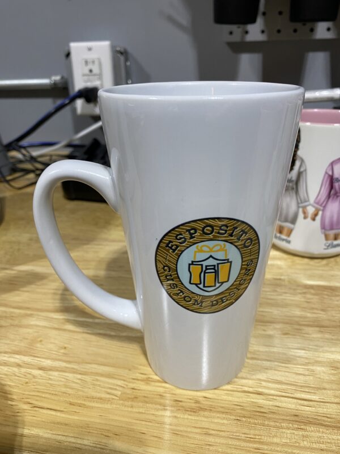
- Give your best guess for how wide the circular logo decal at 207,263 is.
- ~4.7 cm
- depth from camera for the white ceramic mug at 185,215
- ~25.2 cm
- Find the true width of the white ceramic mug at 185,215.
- ~13.2 cm
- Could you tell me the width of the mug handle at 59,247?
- ~4.0 cm
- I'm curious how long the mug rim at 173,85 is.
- ~10.0 cm
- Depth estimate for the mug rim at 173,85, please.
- ~31.0 cm
